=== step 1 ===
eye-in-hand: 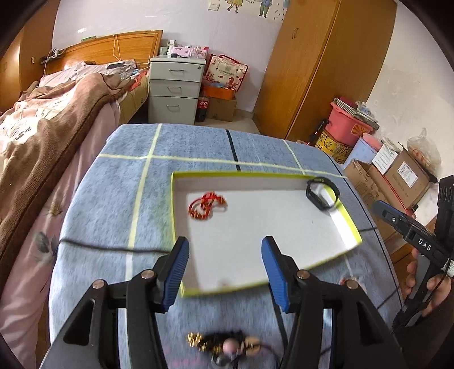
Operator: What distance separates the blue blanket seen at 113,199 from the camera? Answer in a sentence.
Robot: The photo places the blue blanket seen at 113,199 at a depth of 203mm.
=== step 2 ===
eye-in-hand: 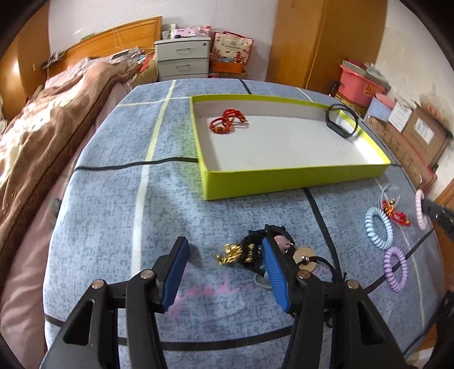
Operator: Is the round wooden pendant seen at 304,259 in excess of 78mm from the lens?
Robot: yes
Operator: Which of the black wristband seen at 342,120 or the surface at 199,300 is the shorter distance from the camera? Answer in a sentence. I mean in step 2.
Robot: From the camera's viewpoint, the closer of the black wristband seen at 342,120 and the surface at 199,300 is the surface at 199,300.
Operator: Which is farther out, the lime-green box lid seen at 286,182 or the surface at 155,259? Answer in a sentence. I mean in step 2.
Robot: Depth comparison of the lime-green box lid seen at 286,182 and the surface at 155,259: the farther is the lime-green box lid seen at 286,182.
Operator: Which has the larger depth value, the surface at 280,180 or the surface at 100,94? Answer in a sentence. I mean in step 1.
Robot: Between the surface at 280,180 and the surface at 100,94, the object deeper in the scene is the surface at 100,94.
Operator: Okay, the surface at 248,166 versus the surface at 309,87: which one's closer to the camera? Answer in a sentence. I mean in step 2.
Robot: Between the surface at 248,166 and the surface at 309,87, the one that comes first in depth is the surface at 248,166.
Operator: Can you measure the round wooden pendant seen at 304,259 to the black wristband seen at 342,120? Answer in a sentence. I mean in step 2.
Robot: The Euclidean distance from the round wooden pendant seen at 304,259 to the black wristband seen at 342,120 measures 288mm.
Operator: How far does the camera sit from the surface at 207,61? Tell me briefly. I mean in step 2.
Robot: The surface at 207,61 lies at roughly 991mm from the camera.
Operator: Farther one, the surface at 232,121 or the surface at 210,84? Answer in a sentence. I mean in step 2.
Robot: Given the surface at 232,121 and the surface at 210,84, the farther one from the lens is the surface at 210,84.
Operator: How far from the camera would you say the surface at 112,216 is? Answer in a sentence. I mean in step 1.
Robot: The camera sees the surface at 112,216 at a depth of 186mm.
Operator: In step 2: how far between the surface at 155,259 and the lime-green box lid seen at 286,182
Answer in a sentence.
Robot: From the surface at 155,259 to the lime-green box lid seen at 286,182 it is 122mm.
